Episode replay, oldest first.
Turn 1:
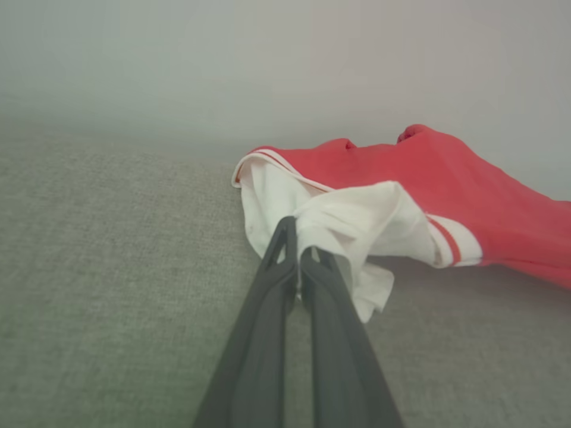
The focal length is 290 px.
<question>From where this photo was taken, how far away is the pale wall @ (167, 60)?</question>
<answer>In camera coordinates, the pale wall @ (167, 60) has a depth of 294 millimeters.</answer>
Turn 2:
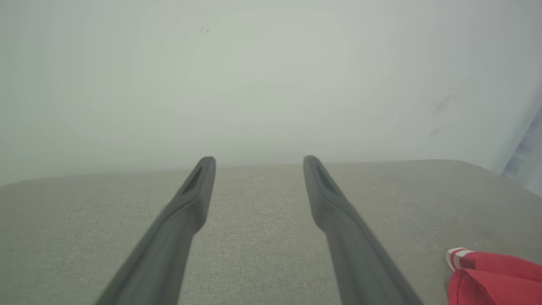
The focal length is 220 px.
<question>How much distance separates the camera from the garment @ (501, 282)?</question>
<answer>Measured from the camera, the garment @ (501, 282) is 217 millimeters away.</answer>
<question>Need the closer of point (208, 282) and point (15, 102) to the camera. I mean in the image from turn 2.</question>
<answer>When point (208, 282) and point (15, 102) are compared by distance to the camera, the closer is point (208, 282).</answer>
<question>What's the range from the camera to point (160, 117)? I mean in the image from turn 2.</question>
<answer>The depth at point (160, 117) is 532 millimeters.</answer>
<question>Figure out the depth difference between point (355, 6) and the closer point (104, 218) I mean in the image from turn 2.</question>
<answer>The difference in camera distance, point (355, 6) minus point (104, 218), is 225 millimeters.</answer>
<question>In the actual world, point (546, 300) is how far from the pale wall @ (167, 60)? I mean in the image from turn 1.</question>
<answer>From point (546, 300) to the pale wall @ (167, 60) it is 383 millimeters.</answer>
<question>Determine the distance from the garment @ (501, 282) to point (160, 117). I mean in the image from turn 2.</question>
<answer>The garment @ (501, 282) and point (160, 117) sit about 628 millimeters from each other.</answer>
